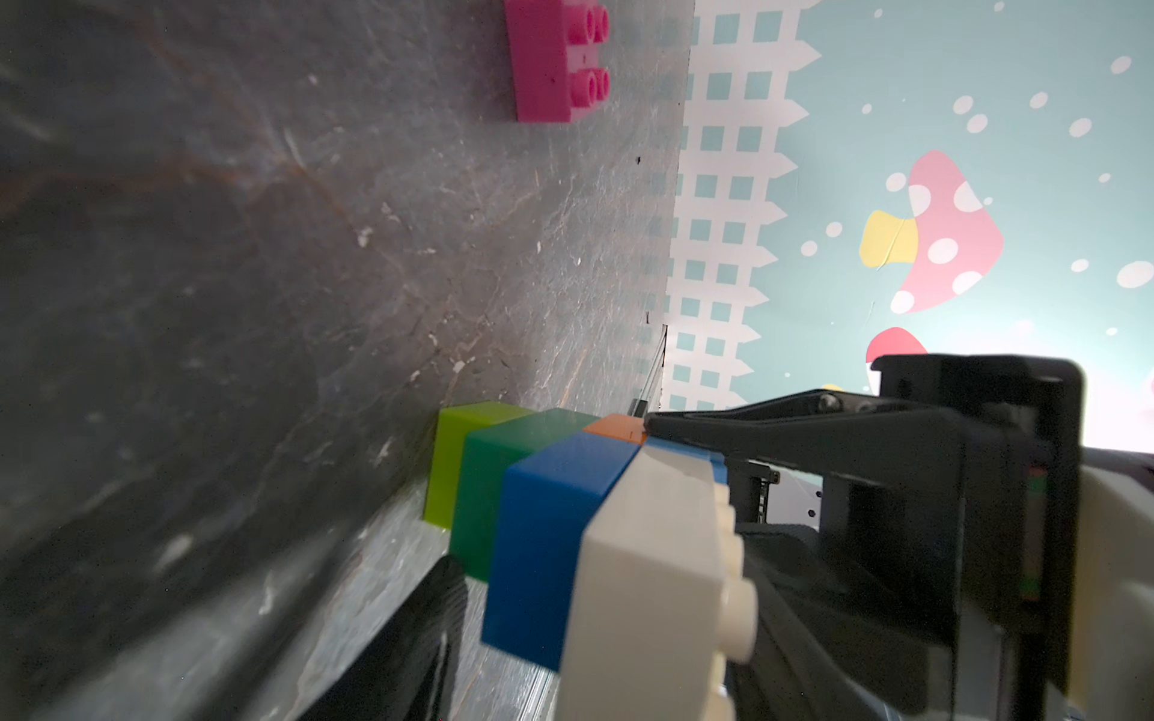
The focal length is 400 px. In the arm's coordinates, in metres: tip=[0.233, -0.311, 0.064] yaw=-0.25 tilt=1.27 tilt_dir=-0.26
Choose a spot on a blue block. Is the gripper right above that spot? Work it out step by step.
Blue block: pixel (544, 518)
Going straight down, the gripper lands at: (474, 545)
Error right in the picture ~ -0.003 m
Error up in the picture ~ 0.019 m
Picture right, in the arm's axes = (cos(yaw), sin(yaw)) = (cos(-0.25), sin(-0.25)) = (0.969, -0.247)
Picture up, in the arm's axes = (-sin(yaw), cos(yaw)) = (0.247, 0.969)
Move = error right * picture right + error up * picture up = -0.003 * (0.969, -0.247) + 0.019 * (0.247, 0.969) = (0.002, 0.019) m
Goal = tip + move = (0.233, -0.311) + (0.002, 0.019) = (0.235, -0.292) m
Length of the move = sqrt(0.002**2 + 0.019**2) = 0.019 m
Lined up (within 0.02 m)? 0.019 < 0.02, so yes
